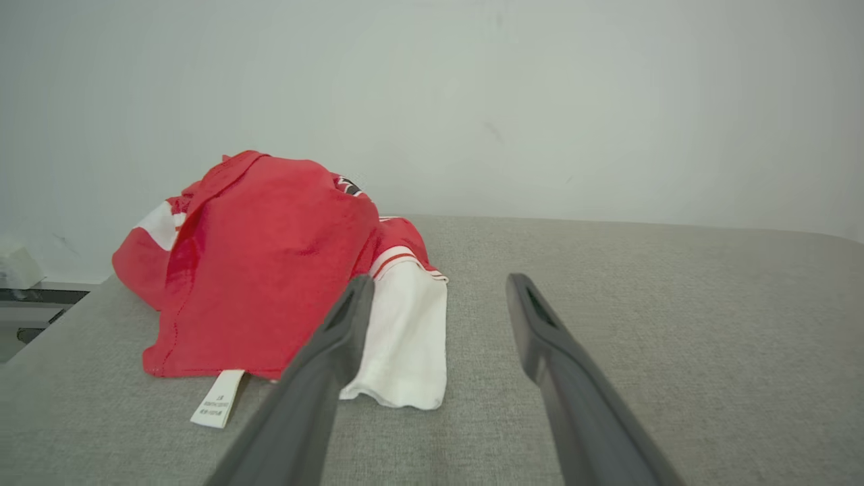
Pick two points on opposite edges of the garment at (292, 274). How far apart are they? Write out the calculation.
Real size ≈ 27.8 cm
Edges: (116, 252), (445, 294)
Size in pixels = √((445 − 116)² + (294 − 252)²) = 332 px
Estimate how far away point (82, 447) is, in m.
0.161
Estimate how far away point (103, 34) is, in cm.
47.1
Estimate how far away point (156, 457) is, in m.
0.160
